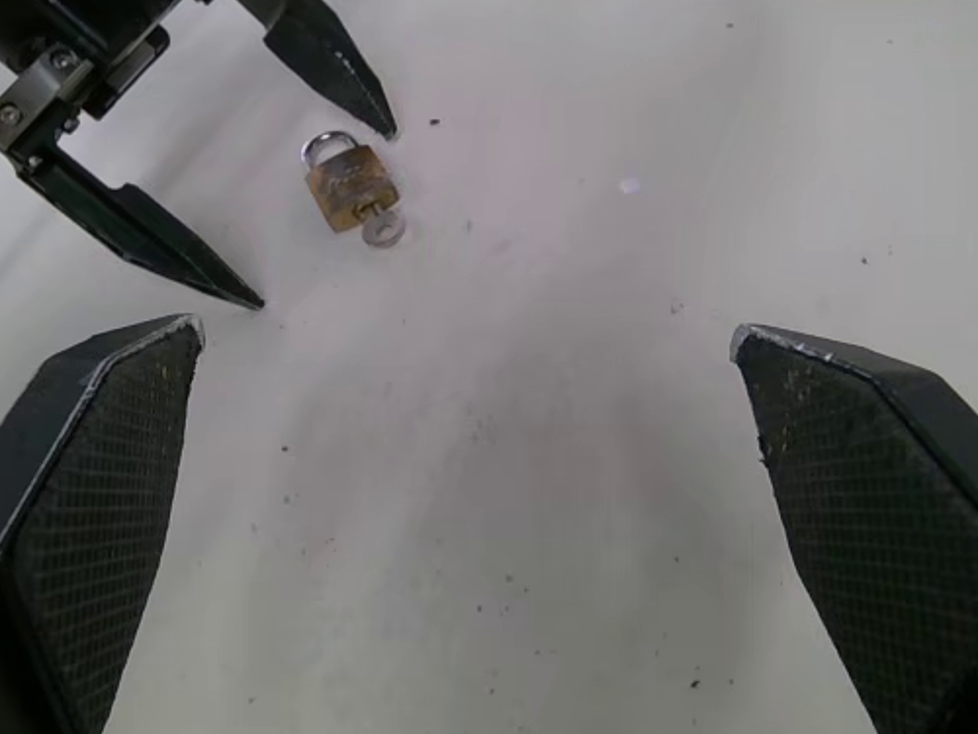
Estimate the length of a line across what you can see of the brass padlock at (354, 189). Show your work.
Actual size ~ 2.2 cm
Edge pixels: (322, 209), (386, 171)
Apparent size = sqrt((386 - 322)**2 + (209 - 171)**2) = 74 px
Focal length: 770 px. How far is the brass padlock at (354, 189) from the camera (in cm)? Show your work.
Distance = focal length * actual size / apparent size = 770 * 2.2 / 74 = 22.9 cm
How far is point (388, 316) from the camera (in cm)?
20.9
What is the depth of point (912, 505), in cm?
6.8
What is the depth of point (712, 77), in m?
0.227
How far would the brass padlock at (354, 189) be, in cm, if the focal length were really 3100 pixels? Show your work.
Distance = focal length * actual size / apparent size = 3100 * 2.2 / 74 = 92.2 cm
